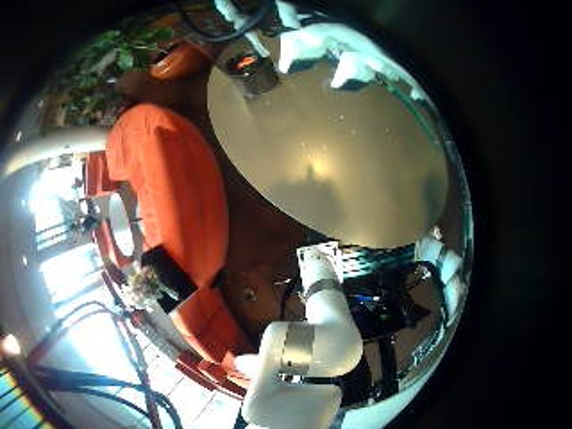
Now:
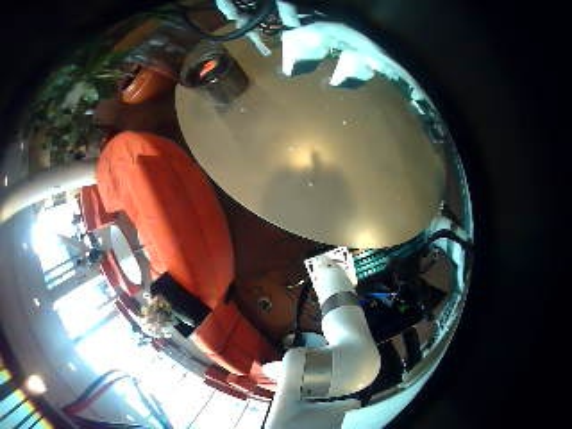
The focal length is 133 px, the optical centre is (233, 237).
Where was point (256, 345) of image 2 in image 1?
[233, 336]
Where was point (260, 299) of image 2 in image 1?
[245, 289]
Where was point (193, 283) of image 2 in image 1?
[185, 259]
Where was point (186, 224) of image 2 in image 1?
[190, 201]
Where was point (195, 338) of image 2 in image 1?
[175, 317]
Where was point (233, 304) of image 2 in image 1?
[218, 290]
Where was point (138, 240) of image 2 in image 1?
[136, 212]
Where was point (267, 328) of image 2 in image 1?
[246, 320]
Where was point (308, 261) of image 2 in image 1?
[299, 251]
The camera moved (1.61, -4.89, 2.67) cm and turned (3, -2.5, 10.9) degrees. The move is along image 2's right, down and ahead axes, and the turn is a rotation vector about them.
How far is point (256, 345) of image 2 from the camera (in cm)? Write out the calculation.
Same point in image 1: (233, 336)
Lens distortion: too large to triangulate
Estimated depth ≈ 135.9 cm
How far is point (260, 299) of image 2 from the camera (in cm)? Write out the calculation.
Same point in image 1: (245, 289)
Lens distortion: small
With the camera's turn undone = (245, 289) rotated by (-3, 2.5, -10.9) degrees = (262, 294)
Disparity in y = 294 − 299 = -5 px, too small to triangulate
Estimated depth ≈ 132.6 cm
